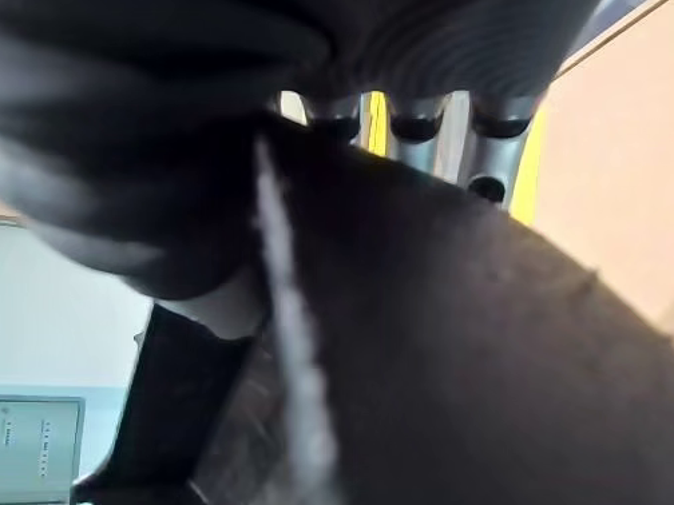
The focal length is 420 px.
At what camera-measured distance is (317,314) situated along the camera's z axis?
65 mm

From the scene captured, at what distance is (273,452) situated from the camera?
9.8 cm

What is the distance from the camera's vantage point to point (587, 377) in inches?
3.47

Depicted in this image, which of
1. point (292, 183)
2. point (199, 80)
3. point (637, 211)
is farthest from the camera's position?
point (637, 211)

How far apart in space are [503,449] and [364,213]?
0.05 metres

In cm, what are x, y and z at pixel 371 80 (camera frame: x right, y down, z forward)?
(0.7, -3.5, 8.9)

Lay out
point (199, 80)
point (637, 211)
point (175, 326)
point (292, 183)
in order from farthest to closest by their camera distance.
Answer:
point (637, 211)
point (175, 326)
point (292, 183)
point (199, 80)

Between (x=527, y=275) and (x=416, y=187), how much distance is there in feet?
0.12

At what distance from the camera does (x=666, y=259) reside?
0.28m

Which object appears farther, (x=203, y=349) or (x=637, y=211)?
(x=637, y=211)

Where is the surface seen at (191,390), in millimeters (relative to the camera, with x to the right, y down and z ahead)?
(-37, 36, 107)

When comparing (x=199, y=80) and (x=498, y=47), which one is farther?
(x=498, y=47)

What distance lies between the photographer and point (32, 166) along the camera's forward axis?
4.9 cm

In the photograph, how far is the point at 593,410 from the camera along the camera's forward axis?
0.08 metres

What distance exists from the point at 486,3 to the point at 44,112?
65 millimetres

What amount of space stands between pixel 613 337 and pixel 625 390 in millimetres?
18

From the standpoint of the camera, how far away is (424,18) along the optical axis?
0.235 ft

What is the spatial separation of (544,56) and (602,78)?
13.44 inches

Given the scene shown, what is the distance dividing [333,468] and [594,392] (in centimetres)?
6.1

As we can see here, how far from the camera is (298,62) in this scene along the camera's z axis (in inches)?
2.47

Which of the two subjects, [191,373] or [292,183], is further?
[191,373]

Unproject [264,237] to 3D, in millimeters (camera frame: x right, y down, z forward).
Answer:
(-12, -2, 69)

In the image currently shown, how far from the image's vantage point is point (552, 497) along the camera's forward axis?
2.44 inches
